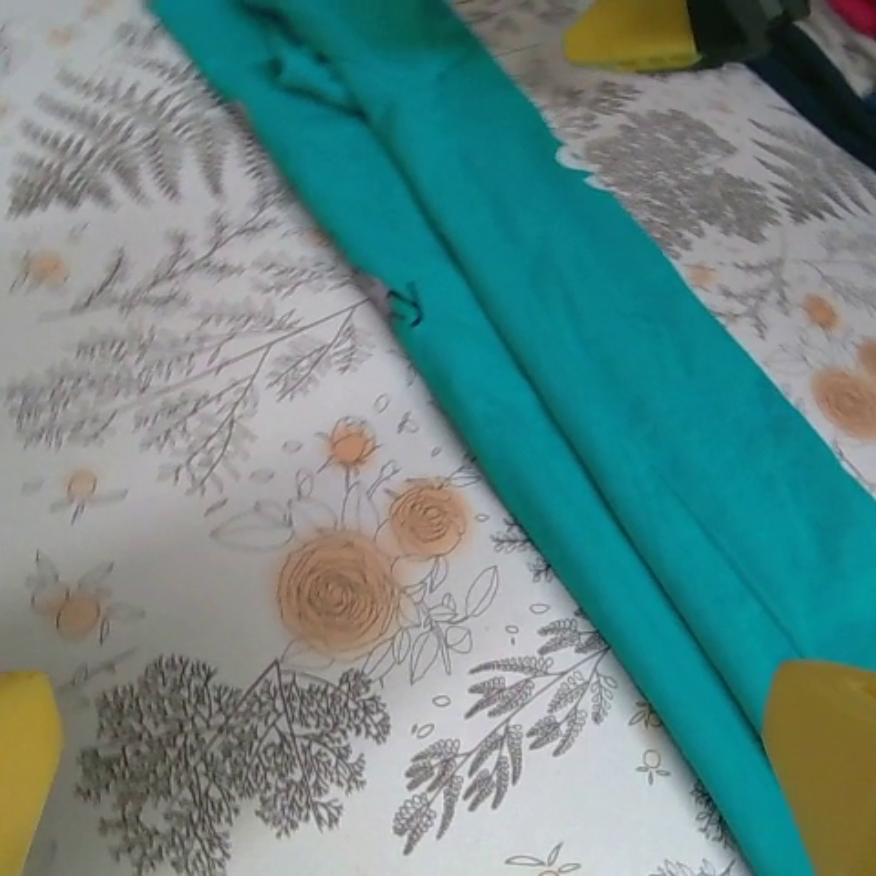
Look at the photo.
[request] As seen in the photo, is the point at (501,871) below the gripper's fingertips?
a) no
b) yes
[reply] b)
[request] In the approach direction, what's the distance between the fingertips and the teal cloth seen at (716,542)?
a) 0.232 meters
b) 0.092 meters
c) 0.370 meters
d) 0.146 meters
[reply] d)
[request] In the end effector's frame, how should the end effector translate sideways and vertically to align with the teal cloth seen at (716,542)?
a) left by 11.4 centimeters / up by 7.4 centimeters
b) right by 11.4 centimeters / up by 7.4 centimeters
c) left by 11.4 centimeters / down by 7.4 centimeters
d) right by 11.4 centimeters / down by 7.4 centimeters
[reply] d)
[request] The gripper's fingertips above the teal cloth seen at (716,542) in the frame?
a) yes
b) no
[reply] b)
